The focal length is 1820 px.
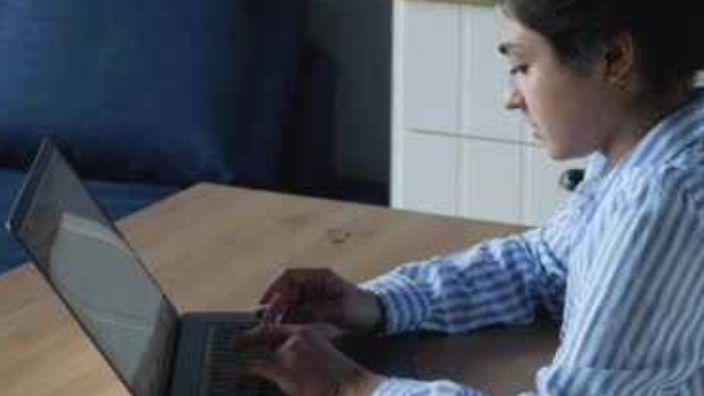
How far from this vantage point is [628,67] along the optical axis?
160cm

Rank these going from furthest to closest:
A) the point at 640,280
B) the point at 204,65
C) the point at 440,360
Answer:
1. the point at 204,65
2. the point at 440,360
3. the point at 640,280

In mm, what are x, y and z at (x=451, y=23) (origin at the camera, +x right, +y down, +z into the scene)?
(163, -283, 2950)

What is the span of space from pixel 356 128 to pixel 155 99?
452 mm

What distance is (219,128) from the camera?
332 centimetres

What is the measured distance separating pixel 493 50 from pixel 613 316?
1.51 meters

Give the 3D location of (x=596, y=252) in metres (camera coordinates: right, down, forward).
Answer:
(0.21, 0.05, 1.53)

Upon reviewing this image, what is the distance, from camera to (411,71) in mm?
3005

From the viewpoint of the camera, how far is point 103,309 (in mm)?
1616

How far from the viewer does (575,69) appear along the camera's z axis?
1602mm

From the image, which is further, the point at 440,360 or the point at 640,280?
the point at 440,360

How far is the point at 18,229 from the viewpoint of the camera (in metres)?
1.47

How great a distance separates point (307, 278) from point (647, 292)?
0.46 m

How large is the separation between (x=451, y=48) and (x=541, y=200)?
11.5 inches

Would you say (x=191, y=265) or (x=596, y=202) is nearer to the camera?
(x=596, y=202)

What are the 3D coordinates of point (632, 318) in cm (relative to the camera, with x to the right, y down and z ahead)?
(23, 10, 146)

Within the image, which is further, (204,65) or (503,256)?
(204,65)

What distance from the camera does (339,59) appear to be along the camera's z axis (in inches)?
142

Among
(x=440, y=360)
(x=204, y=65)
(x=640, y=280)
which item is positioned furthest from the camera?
(x=204, y=65)

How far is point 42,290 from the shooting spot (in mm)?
1939

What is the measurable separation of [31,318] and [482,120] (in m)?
1.28

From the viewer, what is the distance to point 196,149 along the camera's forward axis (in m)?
3.32

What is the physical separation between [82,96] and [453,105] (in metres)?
0.79
